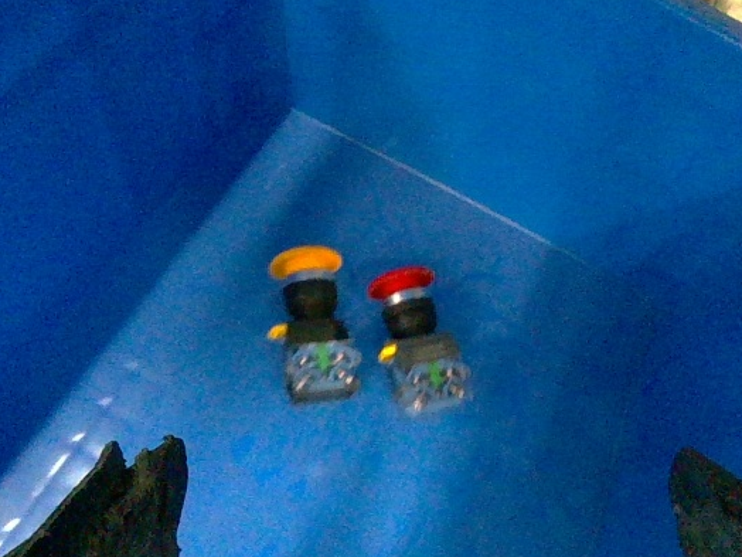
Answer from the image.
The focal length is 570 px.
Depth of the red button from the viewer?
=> 33.2 cm
